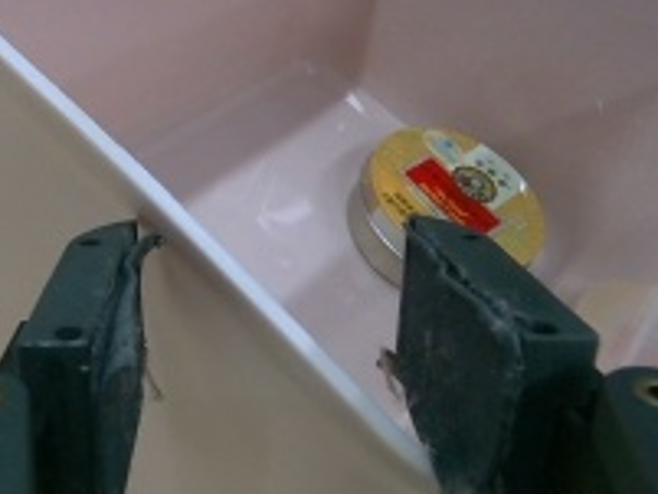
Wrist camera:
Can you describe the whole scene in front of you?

Your dark, worn gripper fingers are open above the rim of a pale pink, glossy container. Inside it is a round metal tin with a gold lid that has red and white areas and a dark round emblem. The rim of the container runs diagonally across the view, with a plain beige area on its outer side.

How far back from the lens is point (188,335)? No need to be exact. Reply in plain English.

In this image, the depth of point (188,335) is roughly 10 cm.

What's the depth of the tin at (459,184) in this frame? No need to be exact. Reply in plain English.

The tin at (459,184) has a depth from the camera of 29 cm.

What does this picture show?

A round tin with a gold lid sits inside a pale pink container, with your two dark gripper fingers in the foreground.

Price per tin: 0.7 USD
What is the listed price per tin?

The listed price is 0.7 USD per tin.

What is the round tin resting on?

It is resting on the smooth, shiny bottom of a pale pink container.

